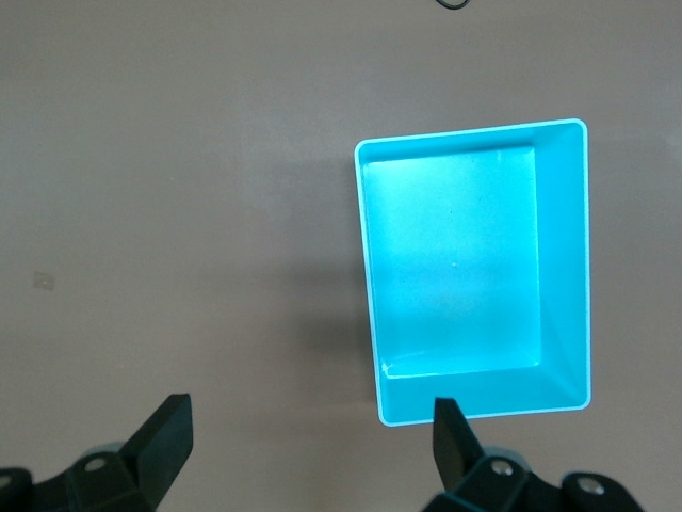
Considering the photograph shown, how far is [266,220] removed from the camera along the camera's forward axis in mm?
536

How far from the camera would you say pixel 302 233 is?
1.765 feet

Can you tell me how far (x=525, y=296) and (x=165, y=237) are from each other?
1.581 feet

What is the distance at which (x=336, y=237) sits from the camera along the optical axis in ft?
1.765

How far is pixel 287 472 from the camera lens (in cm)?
58.8

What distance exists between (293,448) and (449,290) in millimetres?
312

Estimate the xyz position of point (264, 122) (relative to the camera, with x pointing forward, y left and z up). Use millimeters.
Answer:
(519, 99, 171)

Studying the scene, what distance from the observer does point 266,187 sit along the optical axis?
0.530 meters

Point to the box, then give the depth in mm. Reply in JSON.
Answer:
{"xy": [469, 267], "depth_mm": 540}

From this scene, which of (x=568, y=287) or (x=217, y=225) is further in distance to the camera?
(x=217, y=225)

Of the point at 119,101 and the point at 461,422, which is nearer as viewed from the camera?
the point at 461,422

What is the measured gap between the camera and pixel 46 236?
0.544m

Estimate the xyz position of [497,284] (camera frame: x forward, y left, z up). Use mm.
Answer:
(542, -202, -35)

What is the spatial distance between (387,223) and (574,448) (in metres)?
0.415

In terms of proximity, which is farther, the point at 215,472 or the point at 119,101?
the point at 215,472

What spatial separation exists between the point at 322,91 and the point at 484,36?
208 mm

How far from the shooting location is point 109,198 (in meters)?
0.536

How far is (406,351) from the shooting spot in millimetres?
559
